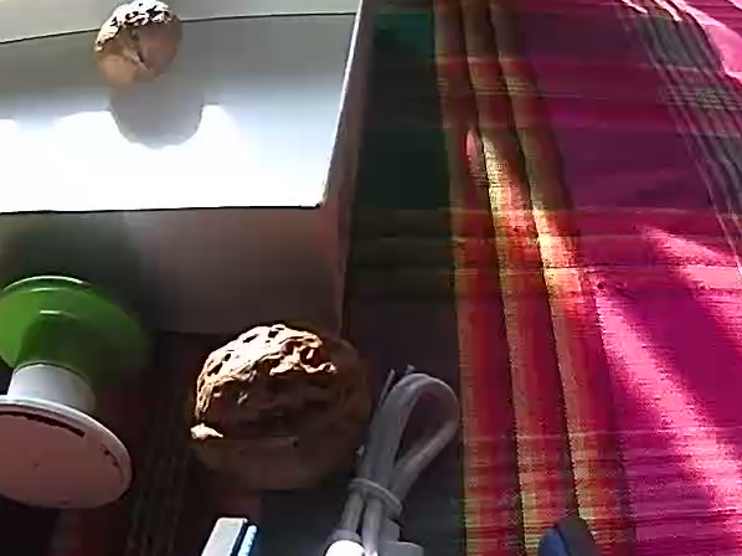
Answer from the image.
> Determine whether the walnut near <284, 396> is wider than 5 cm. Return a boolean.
false
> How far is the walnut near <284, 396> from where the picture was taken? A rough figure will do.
approx. 5 in
